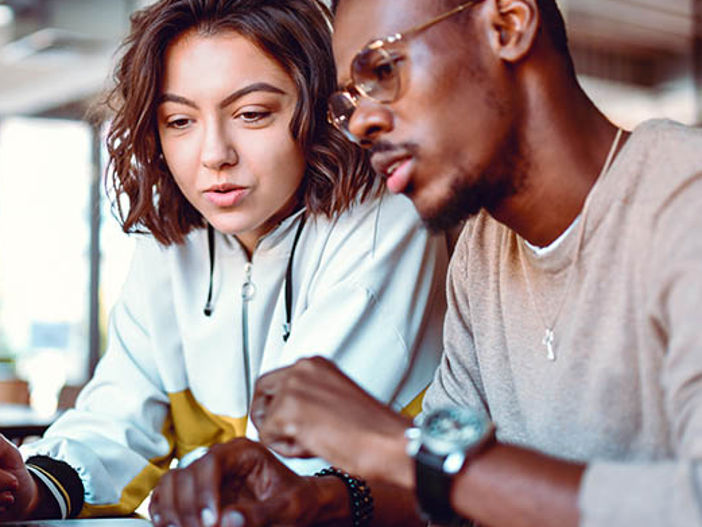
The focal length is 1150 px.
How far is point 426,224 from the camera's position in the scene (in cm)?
116

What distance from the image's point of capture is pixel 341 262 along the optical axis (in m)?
1.46

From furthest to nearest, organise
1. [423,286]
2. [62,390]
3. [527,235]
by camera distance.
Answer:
[62,390], [423,286], [527,235]

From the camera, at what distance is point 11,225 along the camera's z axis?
967cm

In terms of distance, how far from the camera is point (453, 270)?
1.36 meters

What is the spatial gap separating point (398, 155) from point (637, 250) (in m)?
0.24

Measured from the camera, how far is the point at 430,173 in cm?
111

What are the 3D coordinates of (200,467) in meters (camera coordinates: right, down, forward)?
(-0.14, 0.18, 1.03)

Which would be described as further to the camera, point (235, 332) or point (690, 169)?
point (235, 332)

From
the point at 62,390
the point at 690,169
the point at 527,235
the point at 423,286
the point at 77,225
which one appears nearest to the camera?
the point at 690,169

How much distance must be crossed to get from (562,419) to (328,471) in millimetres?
252

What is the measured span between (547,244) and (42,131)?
933 centimetres

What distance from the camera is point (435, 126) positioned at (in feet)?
3.61

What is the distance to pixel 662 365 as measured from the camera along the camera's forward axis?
1.04 meters

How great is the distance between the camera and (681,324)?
919 millimetres

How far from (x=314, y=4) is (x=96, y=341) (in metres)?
7.00

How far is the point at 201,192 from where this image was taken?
1490 mm

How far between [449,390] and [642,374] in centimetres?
33

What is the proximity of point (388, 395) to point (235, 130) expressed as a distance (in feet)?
1.30

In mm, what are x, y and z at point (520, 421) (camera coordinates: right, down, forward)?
(177, 165, 1230)

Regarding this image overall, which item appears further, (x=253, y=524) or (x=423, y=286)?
(x=423, y=286)

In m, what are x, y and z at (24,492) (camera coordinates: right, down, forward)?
(-0.37, 0.26, 1.28)

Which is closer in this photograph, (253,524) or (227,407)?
(253,524)
